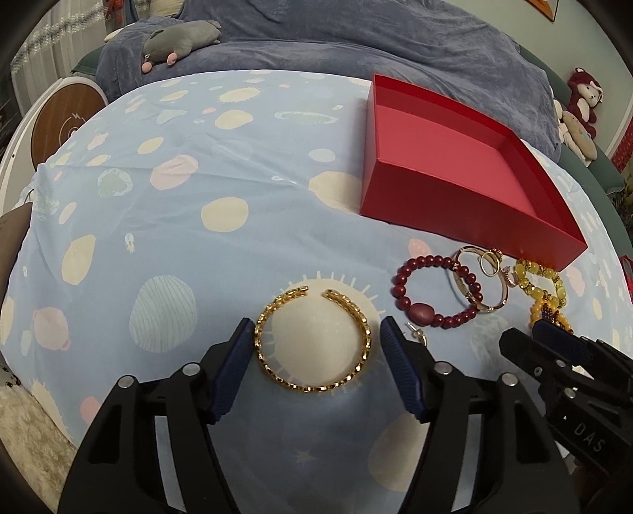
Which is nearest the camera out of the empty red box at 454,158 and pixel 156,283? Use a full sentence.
Between the empty red box at 454,158 and pixel 156,283, the one that comes first in depth is pixel 156,283.
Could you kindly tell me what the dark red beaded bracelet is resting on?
The dark red beaded bracelet is on the light blue patterned cloth.
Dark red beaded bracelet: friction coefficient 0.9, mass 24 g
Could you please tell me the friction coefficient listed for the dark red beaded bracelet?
0.9
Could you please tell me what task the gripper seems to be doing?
It seems to be about to pick up a gold open bangle, perhaps to sort the jewellery.
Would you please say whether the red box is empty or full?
It looks empty.
